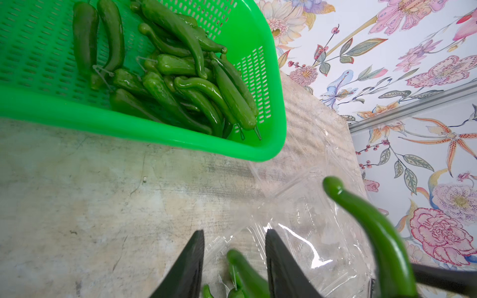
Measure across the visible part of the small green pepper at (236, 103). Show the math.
True size ≈ 8.8 cm
Endpoints: (213, 67), (252, 129)
Size in the image = √((252 - 213)² + (129 - 67)²) = 73 px
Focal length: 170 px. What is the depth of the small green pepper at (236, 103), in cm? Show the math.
Distance = focal length · true size / size in the image = 170 · 8.8 / 73 = 20.5 cm
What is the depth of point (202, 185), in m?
0.237
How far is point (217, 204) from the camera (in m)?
0.244
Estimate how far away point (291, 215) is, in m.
0.341
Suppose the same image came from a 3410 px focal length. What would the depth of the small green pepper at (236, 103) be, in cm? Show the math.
Distance = focal length · true size / size in the image = 3410 · 8.8 / 73 = 411.1 cm
